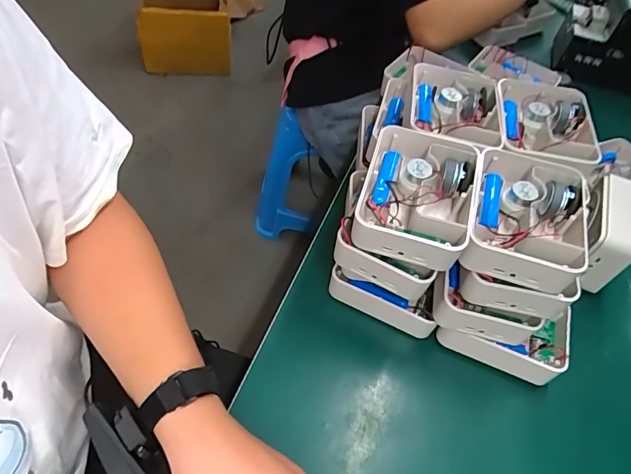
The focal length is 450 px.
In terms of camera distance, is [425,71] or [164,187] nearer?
[425,71]

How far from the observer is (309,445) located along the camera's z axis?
16.91 inches

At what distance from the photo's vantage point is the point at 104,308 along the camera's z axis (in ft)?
1.269

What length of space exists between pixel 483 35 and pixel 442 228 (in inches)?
24.36

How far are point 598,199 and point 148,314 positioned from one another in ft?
1.769

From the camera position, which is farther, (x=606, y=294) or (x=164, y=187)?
(x=164, y=187)

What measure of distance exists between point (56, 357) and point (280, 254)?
3.828 feet

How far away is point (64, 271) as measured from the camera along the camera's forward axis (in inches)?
15.79

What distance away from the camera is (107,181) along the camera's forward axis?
41.0 cm

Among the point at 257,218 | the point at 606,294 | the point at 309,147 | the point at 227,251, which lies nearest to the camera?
the point at 606,294

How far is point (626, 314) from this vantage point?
0.548 metres

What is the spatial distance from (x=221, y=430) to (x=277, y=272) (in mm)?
1217

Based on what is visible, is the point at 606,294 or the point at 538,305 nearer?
the point at 538,305

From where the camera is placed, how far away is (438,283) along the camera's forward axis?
1.419ft

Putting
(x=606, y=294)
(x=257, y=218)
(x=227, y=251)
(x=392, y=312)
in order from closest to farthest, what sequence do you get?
(x=392, y=312), (x=606, y=294), (x=257, y=218), (x=227, y=251)

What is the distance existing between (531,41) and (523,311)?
0.807 m

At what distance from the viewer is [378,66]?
915mm

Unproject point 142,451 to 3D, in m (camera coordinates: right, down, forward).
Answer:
(-0.132, 0.164, 0.342)

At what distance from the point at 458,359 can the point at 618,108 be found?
69.3 centimetres

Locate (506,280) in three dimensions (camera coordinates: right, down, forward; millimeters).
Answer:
(171, 39, 400)

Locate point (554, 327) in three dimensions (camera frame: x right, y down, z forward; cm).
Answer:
(27.2, 10.3, 50.8)

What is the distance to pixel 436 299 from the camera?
1.471 ft

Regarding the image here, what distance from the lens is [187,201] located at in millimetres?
1685
